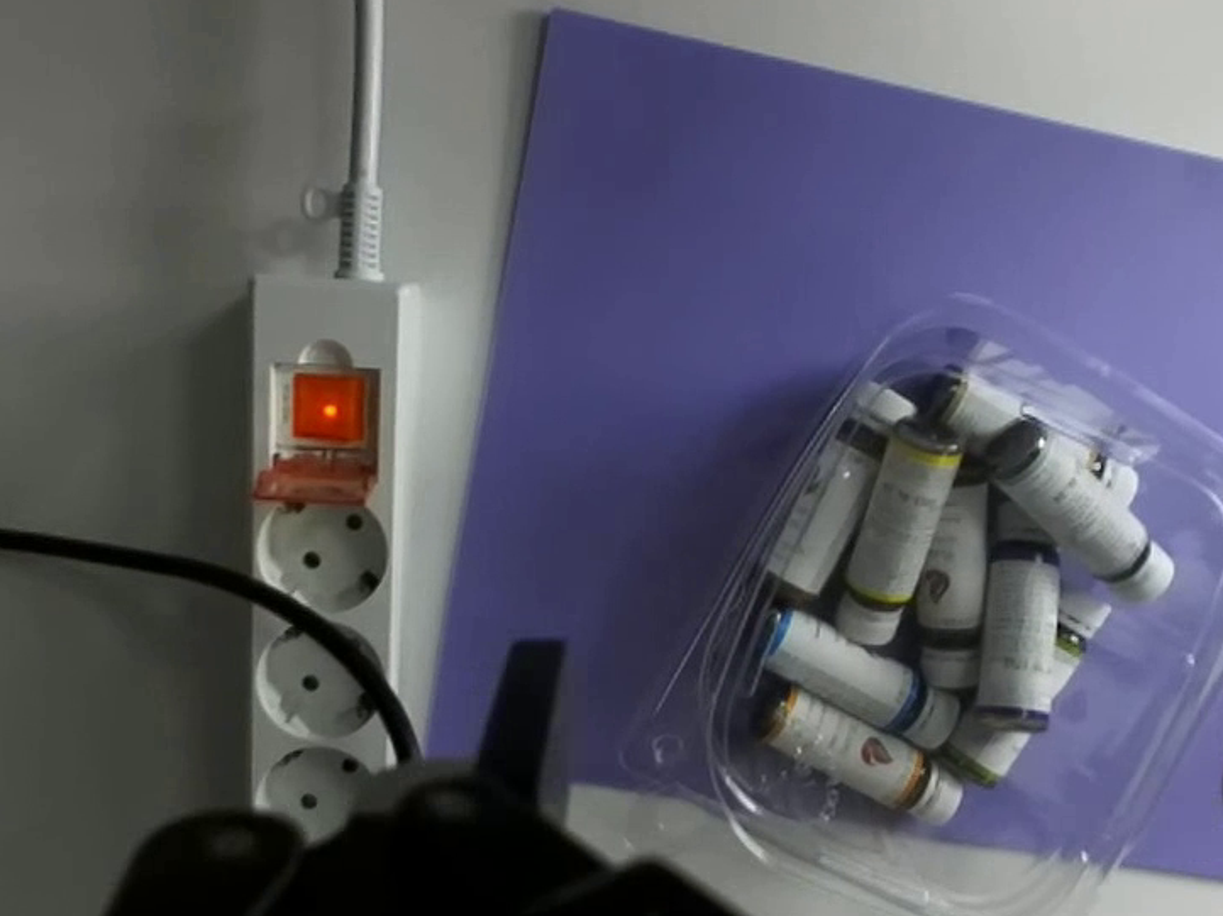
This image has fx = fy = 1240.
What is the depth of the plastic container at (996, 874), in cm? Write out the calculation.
Physical span ≈ 21.8 cm
Edge pixels: (828, 886), (1121, 373)
Apparent span = √((1121 - 828)² + (886 - 373)²) = 591 px
Distance = focal length · physical span / apparent span = 1240 · 21.8 / 591 = 45.7 cm
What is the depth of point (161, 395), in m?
0.416
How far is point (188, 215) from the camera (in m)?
0.406
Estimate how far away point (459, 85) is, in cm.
40.5
